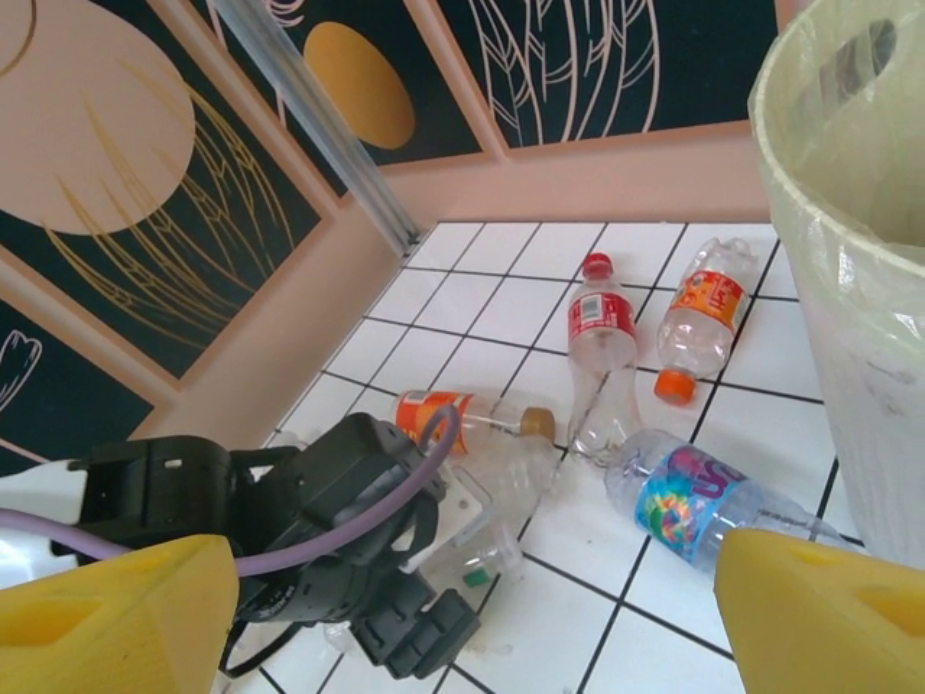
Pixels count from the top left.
Question: With the camera as the reference point, is the bottle at (701, 321) farther or closer than the big round cream-white bin at (840, 87)?
Answer: farther

Question: Which way, up or down in the image, would the bottle at (701, 321) have to slide to end up at the big round cream-white bin at (840, 87)?
Answer: up

Question: Hey, the gripper's getting a bit close to the bottle at (701, 321) — which way should it scoot sideways to line up?
Answer: right

Question: To line the gripper up with the big round cream-white bin at (840, 87) along the image's horizontal axis, should it move left or right?
Answer: right

